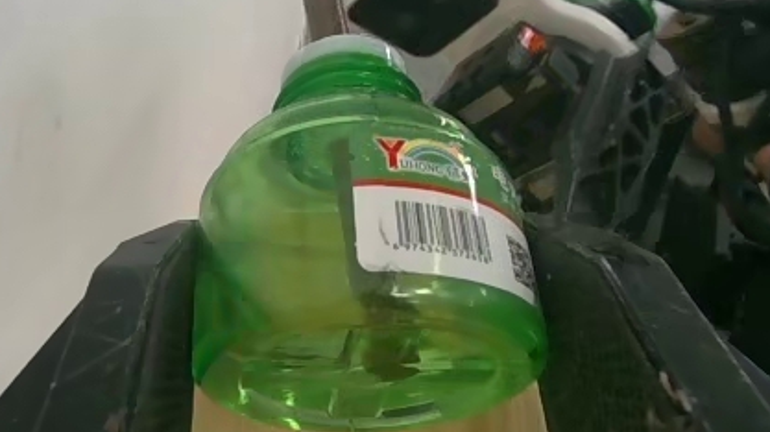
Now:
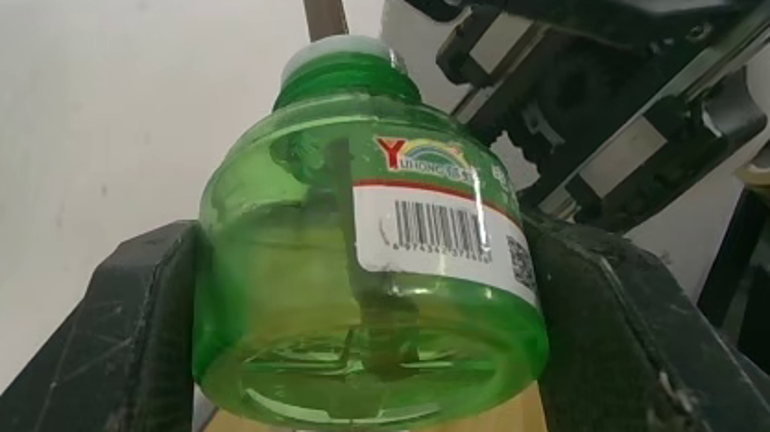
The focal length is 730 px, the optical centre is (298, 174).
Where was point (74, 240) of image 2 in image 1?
[35, 170]
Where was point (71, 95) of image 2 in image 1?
[25, 27]
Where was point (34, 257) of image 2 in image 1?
out of view
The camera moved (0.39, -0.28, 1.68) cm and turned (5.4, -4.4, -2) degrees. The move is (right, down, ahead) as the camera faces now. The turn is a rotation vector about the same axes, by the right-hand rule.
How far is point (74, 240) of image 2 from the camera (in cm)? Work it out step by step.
Match in image 1: (35, 170)
Lens distortion: small
Without the rotation = (35, 170) rotated by (-5.4, 4.4, 2) degrees = (95, 230)
Disparity in x = 95 − 74 = 21 px
Pixels from centre = 95 − 298 = -203 px
Depth = (focal length × move right − pixels from centre × move ahead) ÷ disparity = (730 × 0.39 − (-203) × 1.68) ÷ 21 = (284.7 − (-341.04)) ÷ 21 = 625.74 ÷ 21 = 29.8 cm
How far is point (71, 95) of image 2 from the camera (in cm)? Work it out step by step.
Match in image 1: (25, 27)
Lens distortion: small
Without the rotation = (25, 27) rotated by (-5.4, 4.4, 2) degrees = (95, 92)
Disparity in x = 95 − 71 = 24 px
Pixels from centre = 95 − 298 = -203 px
Depth = (focal length × move right − pixels from centre × move ahead) ÷ disparity = (730 × 0.39 − (-203) × 1.68) ÷ 24 = (284.7 − (-341.04)) ÷ 24 = 625.74 ÷ 24 = 26.1 cm
